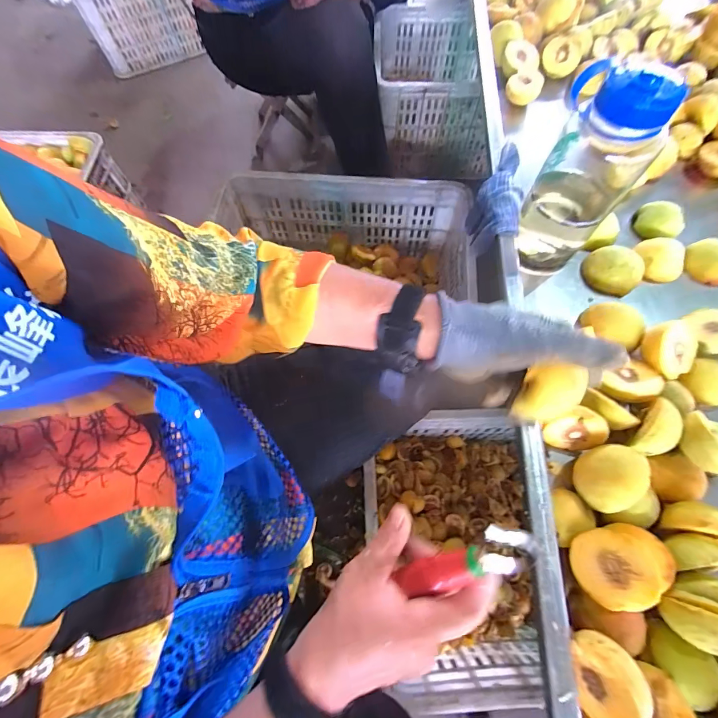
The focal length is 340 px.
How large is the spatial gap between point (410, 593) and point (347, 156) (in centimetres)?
111.1

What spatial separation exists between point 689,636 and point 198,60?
1.985m

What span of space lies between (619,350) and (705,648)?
262 mm

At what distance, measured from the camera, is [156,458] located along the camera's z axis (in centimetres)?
18.3

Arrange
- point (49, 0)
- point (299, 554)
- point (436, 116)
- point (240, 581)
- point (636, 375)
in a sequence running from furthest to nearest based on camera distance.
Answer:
point (49, 0) → point (436, 116) → point (636, 375) → point (299, 554) → point (240, 581)

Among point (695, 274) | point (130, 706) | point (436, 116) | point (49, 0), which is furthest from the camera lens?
point (49, 0)

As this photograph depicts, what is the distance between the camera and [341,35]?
688mm

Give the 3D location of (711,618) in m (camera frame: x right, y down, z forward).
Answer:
(0.277, 0.204, 0.270)

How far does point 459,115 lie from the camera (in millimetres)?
891

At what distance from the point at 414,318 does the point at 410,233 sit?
63.0cm

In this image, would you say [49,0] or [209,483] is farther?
[49,0]

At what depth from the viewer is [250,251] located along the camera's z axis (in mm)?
276

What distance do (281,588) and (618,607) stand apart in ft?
0.945

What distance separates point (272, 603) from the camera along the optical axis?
309 mm

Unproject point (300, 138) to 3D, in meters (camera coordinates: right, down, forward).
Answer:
(-0.187, -0.699, 1.085)

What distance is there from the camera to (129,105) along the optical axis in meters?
1.393

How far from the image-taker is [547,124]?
55.3 cm

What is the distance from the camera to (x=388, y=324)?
0.910ft

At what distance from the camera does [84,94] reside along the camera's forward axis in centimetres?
145.4

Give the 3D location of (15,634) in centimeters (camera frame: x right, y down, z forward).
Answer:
(-13.1, 10.5, 13.0)

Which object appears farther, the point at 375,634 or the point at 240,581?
the point at 240,581

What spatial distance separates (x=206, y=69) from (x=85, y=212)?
1642 mm

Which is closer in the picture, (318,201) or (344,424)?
(344,424)
